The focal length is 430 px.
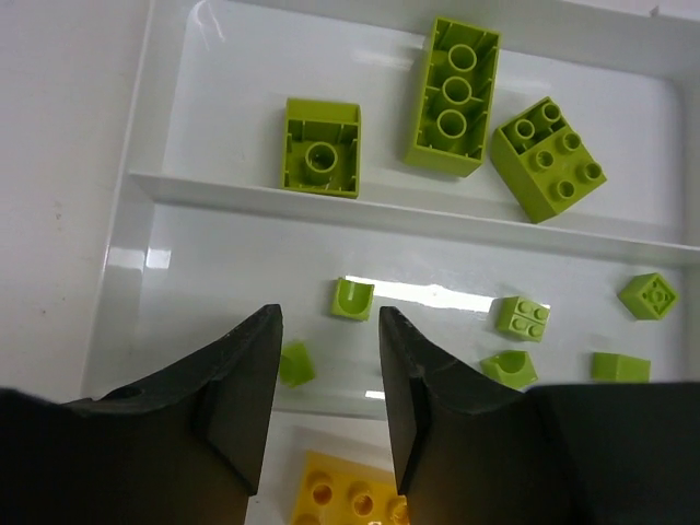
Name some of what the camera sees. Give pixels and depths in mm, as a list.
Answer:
- tray (328, 202): 167 mm
- yellow brick (339, 498): 160 mm

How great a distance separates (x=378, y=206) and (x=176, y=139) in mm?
98

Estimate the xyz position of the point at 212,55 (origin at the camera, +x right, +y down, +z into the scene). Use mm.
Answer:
(-65, -99, 197)

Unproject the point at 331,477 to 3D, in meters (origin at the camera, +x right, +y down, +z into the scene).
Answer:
(-0.008, 0.079, 0.161)

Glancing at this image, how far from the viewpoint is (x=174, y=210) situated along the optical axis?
186mm

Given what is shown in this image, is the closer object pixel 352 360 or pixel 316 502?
pixel 316 502

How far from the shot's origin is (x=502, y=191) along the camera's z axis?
0.677ft

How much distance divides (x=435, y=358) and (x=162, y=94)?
15.9 centimetres

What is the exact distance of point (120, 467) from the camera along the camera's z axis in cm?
5.2

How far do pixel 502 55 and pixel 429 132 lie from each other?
0.233ft

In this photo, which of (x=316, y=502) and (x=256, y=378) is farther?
(x=316, y=502)

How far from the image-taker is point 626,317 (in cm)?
20.6

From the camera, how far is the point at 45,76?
0.617 feet

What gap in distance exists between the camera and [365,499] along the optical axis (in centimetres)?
16.3

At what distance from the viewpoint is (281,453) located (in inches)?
7.05

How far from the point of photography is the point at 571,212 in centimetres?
21.0

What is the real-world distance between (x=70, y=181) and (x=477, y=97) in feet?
0.602

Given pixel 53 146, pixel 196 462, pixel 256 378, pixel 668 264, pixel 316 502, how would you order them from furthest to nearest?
pixel 668 264 → pixel 53 146 → pixel 316 502 → pixel 256 378 → pixel 196 462
